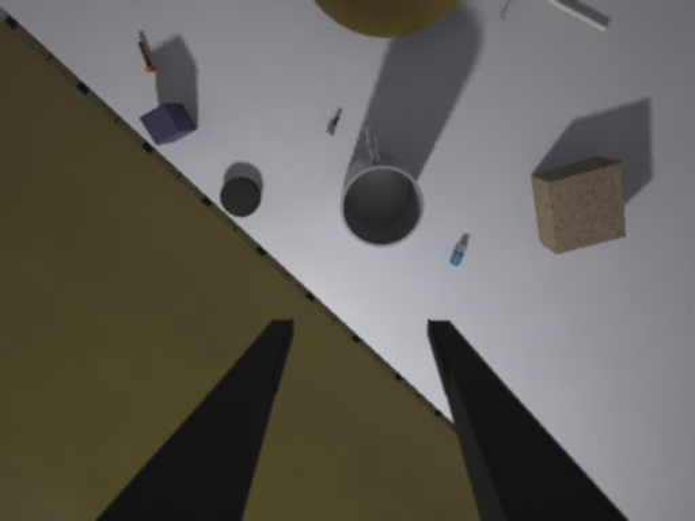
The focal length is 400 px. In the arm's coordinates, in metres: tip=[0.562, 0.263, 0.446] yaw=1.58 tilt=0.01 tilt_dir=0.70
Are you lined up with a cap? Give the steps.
Cap: at (240, 197)
Where the gripper would land: (358, 173)
Offset right in the image ≈ -0.143 m
Offset up in the image ≈ -0.025 m
Image right, in the arm's axes = (cos(yaw), sin(yaw)) = (cos(1.58), sin(1.58)) = (-0.009, 1.000)
Image up, in the arm's axes = (-sin(yaw), cos(yaw)) = (-1.000, -0.009)
Move = offset right × image right + offset up × image up = -0.143 × (-0.009, 1.000) + (-0.025) × (-1.000, -0.009) = (0.026, -0.143) m
Goal = tip + move = (0.562, 0.263) + (0.026, -0.143) = (0.588, 0.120) m
Distance to move = √(0.026² + (-0.143)²) = 0.145 m
Lined up (within 0.02 m)? 0.145 ≥ 0.02, so no
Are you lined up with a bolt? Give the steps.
Bolt: at (147, 60)
Where the gripper would land: (358, 173)
Offset right in the image ≈ -0.232 m
Offset up in the image ≈ 0.128 m
Image right, in the arm's axes = (cos(yaw), sin(yaw)) = (cos(1.58), sin(1.58)) = (-0.009, 1.000)
Image up, in the arm's axes = (-sin(yaw), cos(yaw)) = (-1.000, -0.009)
Move = offset right × image right + offset up × image up = -0.232 × (-0.009, 1.000) + 0.128 × (-1.000, -0.009) = (-0.126, -0.233) m
Goal = tip + move = (0.562, 0.263) + (-0.126, -0.233) = (0.436, 0.030) m
Distance to move = √((-0.126)² + (-0.233)²) = 0.265 m
Lined up (within 0.02 m)? 0.265 ≥ 0.02, so no
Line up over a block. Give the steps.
Block: at (167, 122)
Where the gripper would land: (358, 173)
Offset right in the image ≈ -0.203 m
Offset up in the image ≈ 0.064 m
Image right, in the arm's axes = (cos(yaw), sin(yaw)) = (cos(1.58), sin(1.58)) = (-0.009, 1.000)
Image up, in the arm's axes = (-sin(yaw), cos(yaw)) = (-1.000, -0.009)
Move = offset right × image right + offset up × image up = -0.203 × (-0.009, 1.000) + 0.064 × (-1.000, -0.009) = (-0.062, -0.204) m
Goal = tip + move = (0.562, 0.263) + (-0.062, -0.204) = (0.500, 0.059) m
Distance to move = √((-0.062)² + (-0.204)²) = 0.213 m
Lined up to begin with (within 0.02 m)? 0.213 ≥ 0.02, so no
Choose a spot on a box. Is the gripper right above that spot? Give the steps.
Box: at (580, 204)
Where the gripper would land: (358, 173)
Offset right in the image ≈ 0.250 m
Offset up in the image ≈ -0.030 m
Image right, in the arm's axes = (cos(yaw), sin(yaw)) = (cos(1.58), sin(1.58)) = (-0.009, 1.000)
Image up, in the arm's axes = (-sin(yaw), cos(yaw)) = (-1.000, -0.009)
Move = offset right × image right + offset up × image up = 0.250 × (-0.009, 1.000) + (-0.030) × (-1.000, -0.009) = (0.028, 0.250) m
Goal = tip + move = (0.562, 0.263) + (0.028, 0.250) = (0.590, 0.513) m
Distance to move = √(0.028² + 0.250²) = 0.252 m
Lined up (within 0.02 m)? 0.252 ≥ 0.02, so no
